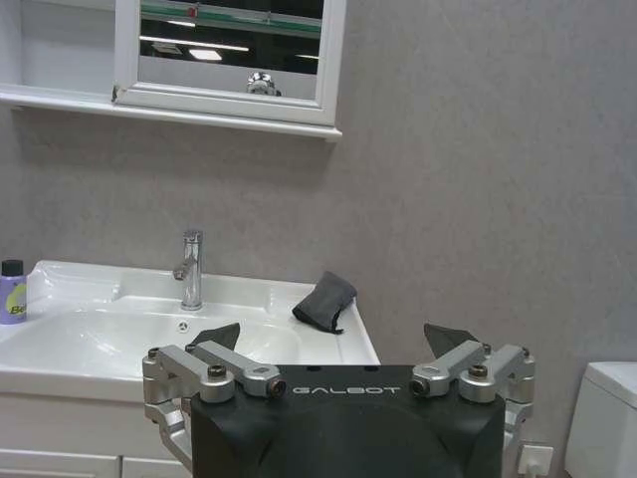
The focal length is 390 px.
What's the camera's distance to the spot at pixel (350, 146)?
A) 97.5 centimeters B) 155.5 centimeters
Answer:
A
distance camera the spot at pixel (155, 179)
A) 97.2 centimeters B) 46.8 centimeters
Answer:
A
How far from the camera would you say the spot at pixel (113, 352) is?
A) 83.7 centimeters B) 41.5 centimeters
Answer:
A
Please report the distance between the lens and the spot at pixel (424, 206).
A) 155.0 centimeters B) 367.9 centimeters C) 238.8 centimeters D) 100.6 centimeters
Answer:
D
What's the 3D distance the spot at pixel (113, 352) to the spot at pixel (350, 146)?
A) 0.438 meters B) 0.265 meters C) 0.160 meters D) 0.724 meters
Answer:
D
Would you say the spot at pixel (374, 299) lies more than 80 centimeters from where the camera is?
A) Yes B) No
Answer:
A
